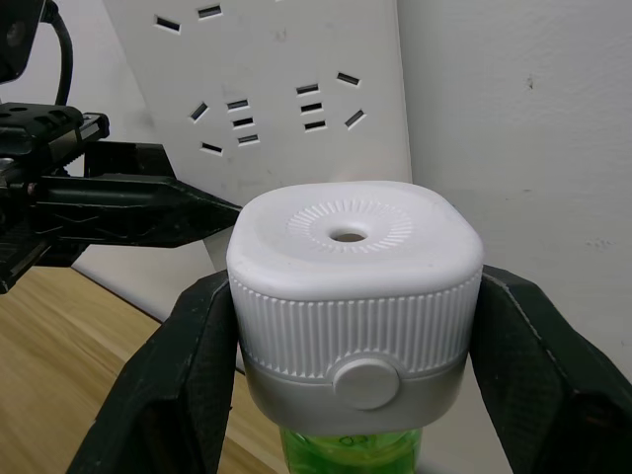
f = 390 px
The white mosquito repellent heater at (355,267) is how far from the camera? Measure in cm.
around 7.2 cm

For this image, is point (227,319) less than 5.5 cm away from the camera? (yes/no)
no

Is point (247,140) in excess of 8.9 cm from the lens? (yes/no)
yes

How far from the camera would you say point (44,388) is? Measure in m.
around 0.360 m

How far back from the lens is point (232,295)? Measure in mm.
around 83 mm

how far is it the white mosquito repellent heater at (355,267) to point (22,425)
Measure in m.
around 0.406 m

